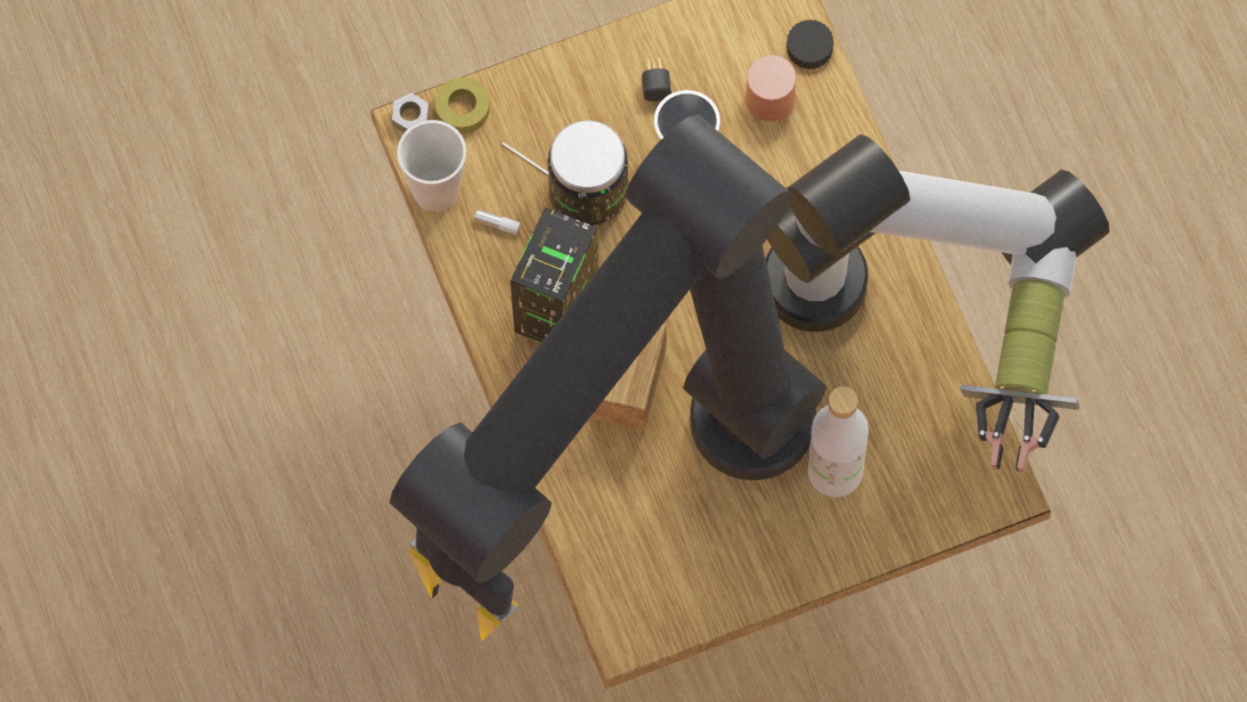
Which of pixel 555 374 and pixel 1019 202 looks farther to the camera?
pixel 1019 202

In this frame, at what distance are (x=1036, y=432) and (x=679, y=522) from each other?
81.4cm

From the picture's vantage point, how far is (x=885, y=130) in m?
5.823

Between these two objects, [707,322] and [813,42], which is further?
[813,42]

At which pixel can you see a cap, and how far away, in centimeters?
(810,44), 518.0 centimeters

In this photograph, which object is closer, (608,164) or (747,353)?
(747,353)

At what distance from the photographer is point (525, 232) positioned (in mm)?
5125

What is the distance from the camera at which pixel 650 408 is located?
505.1cm

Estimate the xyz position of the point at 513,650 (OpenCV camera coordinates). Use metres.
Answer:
(-0.133, 0.363, 5.591)

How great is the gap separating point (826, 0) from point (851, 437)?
115.2 centimetres

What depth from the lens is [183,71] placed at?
5.857m

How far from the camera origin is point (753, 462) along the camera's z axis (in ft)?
16.383

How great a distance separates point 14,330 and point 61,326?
0.193ft

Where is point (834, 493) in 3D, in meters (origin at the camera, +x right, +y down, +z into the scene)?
(0.228, 0.154, 5.004)

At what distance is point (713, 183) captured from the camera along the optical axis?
421.7 centimetres

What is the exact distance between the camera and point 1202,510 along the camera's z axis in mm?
5647

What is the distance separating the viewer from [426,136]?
507.9 centimetres

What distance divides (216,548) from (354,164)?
530 millimetres

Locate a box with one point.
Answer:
(552, 273)
